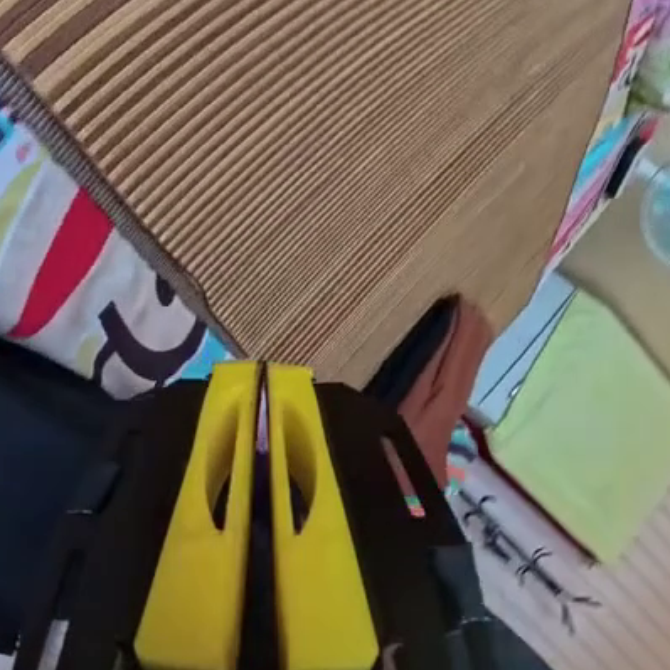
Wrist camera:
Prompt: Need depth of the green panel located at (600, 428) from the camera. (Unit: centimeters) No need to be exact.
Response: 194

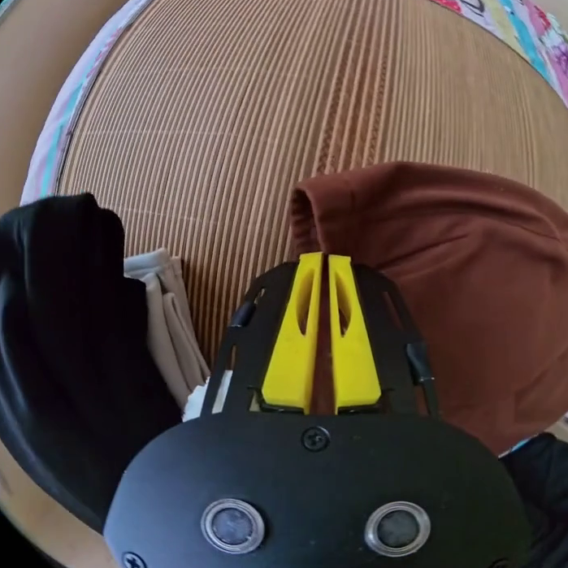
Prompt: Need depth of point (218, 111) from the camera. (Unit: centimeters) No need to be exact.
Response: 17

